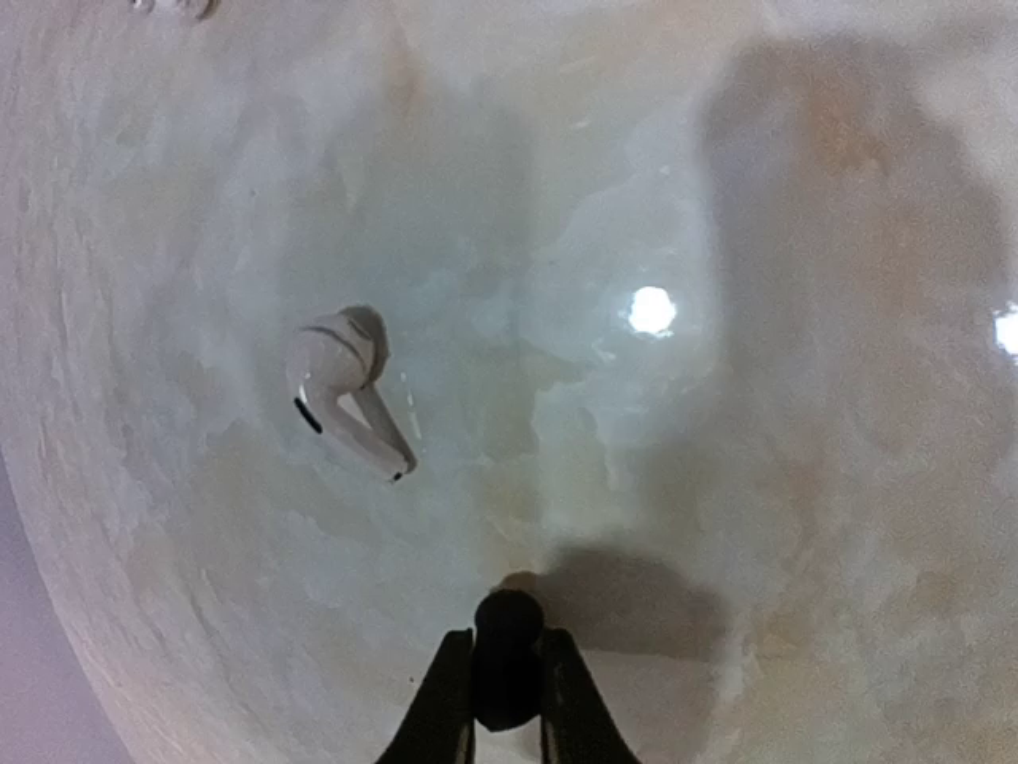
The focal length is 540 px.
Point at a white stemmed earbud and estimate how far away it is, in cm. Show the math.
Location: (334, 362)
Edge pixels: (320, 316), (361, 459)
Span in the image = √((361 - 320)² + (459 - 316)²) = 149 px
Actual span ≈ 2.7 cm
Depth = focal length · actual span / span in the image = 540 · 2.7 / 149 = 9.8 cm
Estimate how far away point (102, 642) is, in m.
0.235
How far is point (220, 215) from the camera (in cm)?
11.1
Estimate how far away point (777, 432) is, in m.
0.074
